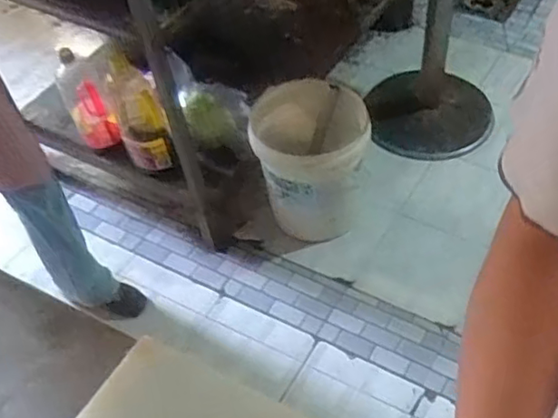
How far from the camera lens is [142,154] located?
152.9 cm

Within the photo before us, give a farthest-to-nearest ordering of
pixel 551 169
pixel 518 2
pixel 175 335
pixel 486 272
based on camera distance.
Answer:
pixel 518 2 → pixel 175 335 → pixel 486 272 → pixel 551 169

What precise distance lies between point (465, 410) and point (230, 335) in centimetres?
118.0

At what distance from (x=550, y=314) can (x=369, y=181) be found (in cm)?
138.4

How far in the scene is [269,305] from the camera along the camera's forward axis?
1.557 meters

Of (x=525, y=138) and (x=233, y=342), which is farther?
(x=233, y=342)

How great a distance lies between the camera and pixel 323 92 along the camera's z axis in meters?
1.550

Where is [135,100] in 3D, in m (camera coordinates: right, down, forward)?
(-0.323, -0.241, 1.498)

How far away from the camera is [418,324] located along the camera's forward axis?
147.9 cm

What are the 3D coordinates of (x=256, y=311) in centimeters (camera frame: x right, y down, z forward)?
(-5.5, 26.9, 155.5)

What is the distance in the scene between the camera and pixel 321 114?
1.642 meters

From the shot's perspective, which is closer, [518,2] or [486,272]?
[486,272]

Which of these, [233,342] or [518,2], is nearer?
[233,342]

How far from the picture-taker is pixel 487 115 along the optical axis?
1.913 m

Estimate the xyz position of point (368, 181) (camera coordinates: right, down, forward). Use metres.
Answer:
(0.262, -0.072, 1.744)

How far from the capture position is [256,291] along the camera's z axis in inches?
62.24

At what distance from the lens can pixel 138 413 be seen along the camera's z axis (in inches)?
23.20

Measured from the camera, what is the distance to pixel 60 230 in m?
1.438

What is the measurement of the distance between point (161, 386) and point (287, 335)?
3.009 ft

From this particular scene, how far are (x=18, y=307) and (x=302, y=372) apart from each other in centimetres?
86.5

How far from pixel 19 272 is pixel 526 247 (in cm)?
168.2

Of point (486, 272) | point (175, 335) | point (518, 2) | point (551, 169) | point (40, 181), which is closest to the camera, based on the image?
point (551, 169)

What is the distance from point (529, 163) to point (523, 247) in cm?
6.1
